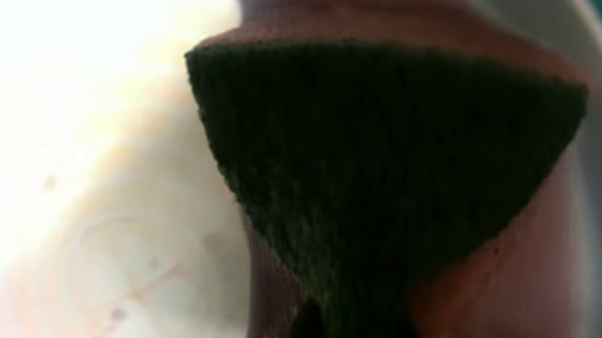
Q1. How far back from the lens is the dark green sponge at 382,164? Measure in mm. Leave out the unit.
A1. 79

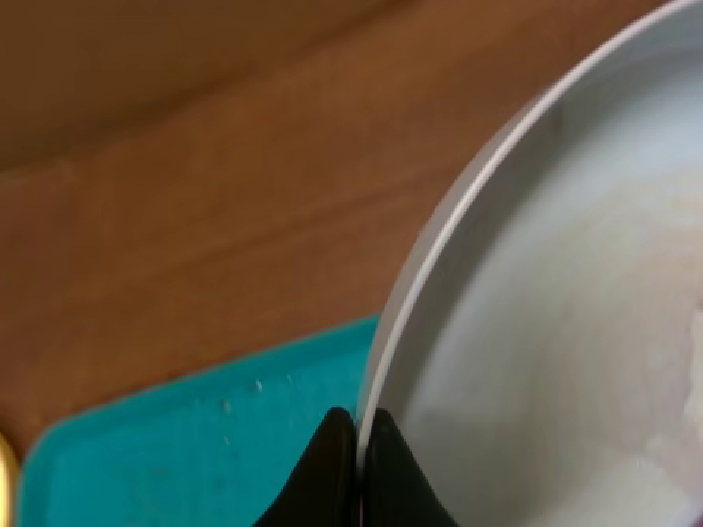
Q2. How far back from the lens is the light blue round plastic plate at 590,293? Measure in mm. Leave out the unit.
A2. 119

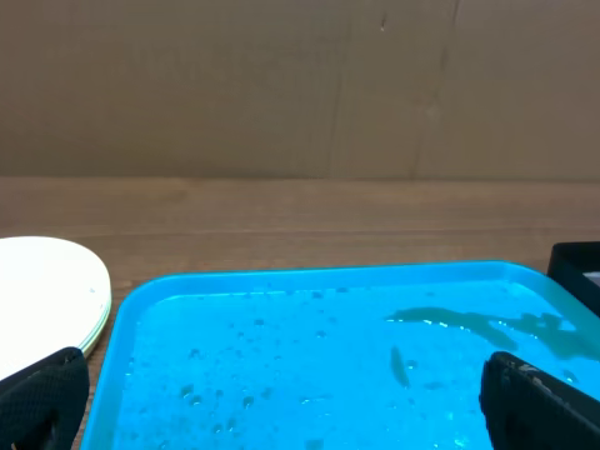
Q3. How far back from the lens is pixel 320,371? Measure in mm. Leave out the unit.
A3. 303

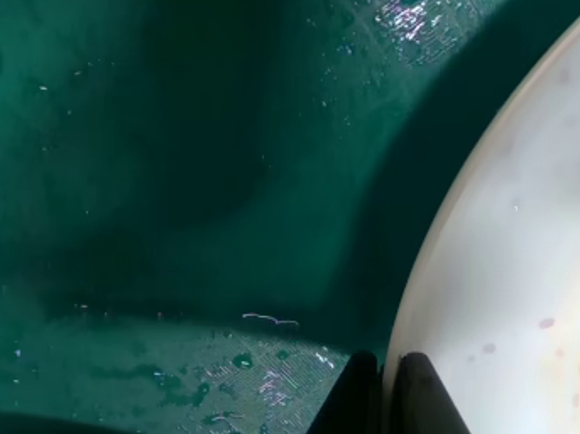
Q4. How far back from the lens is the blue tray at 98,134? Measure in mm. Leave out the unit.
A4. 91

